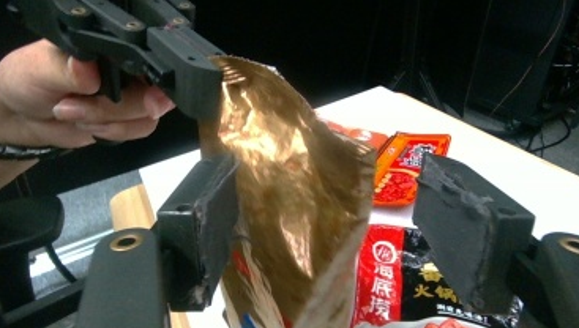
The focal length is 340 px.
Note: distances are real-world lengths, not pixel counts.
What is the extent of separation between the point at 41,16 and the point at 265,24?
3.887ft

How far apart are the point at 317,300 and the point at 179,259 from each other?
5.7cm

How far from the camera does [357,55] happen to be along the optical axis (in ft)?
4.987

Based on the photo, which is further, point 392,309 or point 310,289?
point 392,309

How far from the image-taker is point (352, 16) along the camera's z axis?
1404 mm

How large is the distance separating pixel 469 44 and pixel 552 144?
612 millimetres

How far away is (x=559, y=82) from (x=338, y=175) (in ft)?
6.226

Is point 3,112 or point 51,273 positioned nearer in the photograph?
point 3,112

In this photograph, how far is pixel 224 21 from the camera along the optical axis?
3.847 feet

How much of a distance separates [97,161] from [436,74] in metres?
1.495

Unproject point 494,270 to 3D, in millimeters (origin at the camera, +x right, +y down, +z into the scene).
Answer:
(42, 22, 69)

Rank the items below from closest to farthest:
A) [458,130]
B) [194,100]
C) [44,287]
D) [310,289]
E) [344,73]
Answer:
[310,289], [194,100], [458,130], [44,287], [344,73]

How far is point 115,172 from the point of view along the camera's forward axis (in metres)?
1.394

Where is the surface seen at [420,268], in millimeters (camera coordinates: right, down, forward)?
(131, 105, 340)

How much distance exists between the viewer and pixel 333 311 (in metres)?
0.122

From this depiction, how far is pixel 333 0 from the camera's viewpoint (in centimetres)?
132.5

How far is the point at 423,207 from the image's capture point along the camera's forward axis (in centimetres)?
9.4

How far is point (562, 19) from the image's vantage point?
46.88 inches

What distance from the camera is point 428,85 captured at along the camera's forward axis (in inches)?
61.70

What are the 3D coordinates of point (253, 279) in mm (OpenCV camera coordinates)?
(-13, 41, 122)

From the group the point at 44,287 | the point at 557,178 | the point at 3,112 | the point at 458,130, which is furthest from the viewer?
the point at 44,287

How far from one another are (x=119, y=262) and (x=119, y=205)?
1.720ft

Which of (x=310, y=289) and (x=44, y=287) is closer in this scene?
(x=310, y=289)
